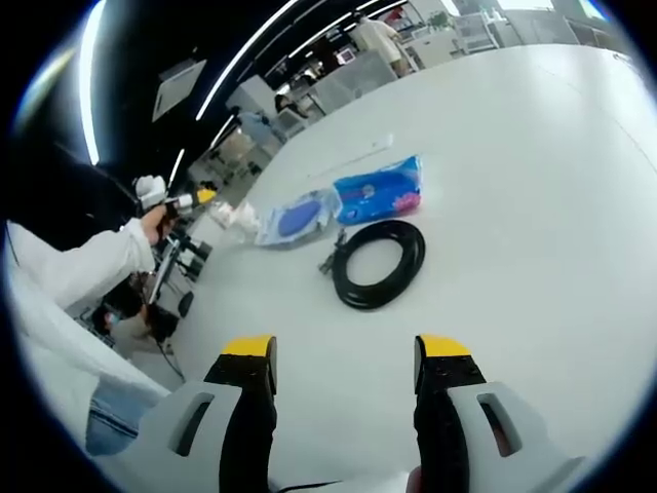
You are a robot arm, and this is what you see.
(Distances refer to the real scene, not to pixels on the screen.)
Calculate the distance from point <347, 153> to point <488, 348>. approx 0.467 metres
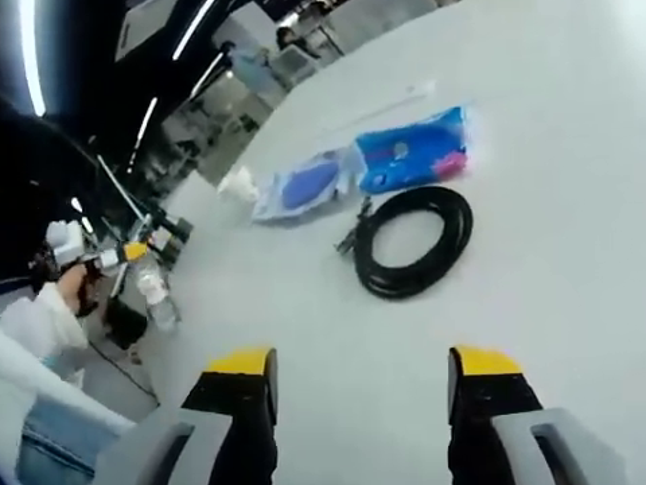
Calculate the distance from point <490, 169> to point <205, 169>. approx 5.368 metres
